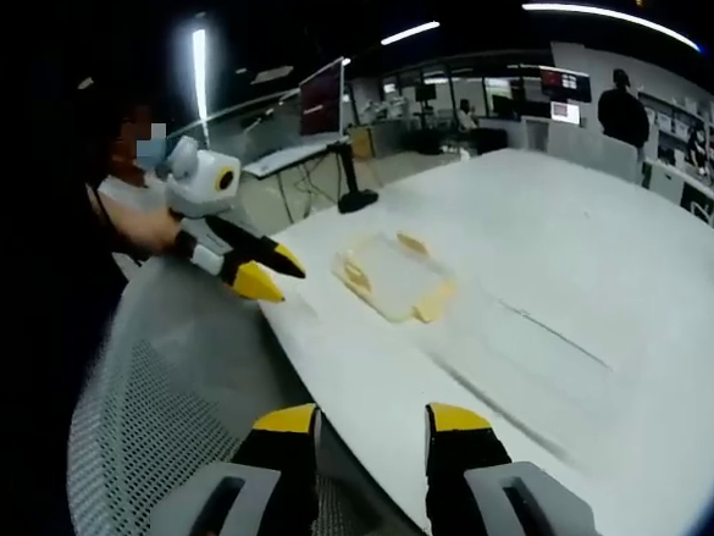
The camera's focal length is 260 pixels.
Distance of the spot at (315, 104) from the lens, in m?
0.711 metres.

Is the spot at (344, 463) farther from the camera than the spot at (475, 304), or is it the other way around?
The spot at (475, 304).

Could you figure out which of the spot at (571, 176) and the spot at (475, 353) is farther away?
The spot at (571, 176).

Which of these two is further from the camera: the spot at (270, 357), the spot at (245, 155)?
The spot at (245, 155).

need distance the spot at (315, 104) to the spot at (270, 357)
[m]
0.768 metres.

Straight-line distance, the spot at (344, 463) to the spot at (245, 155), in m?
5.685 metres.

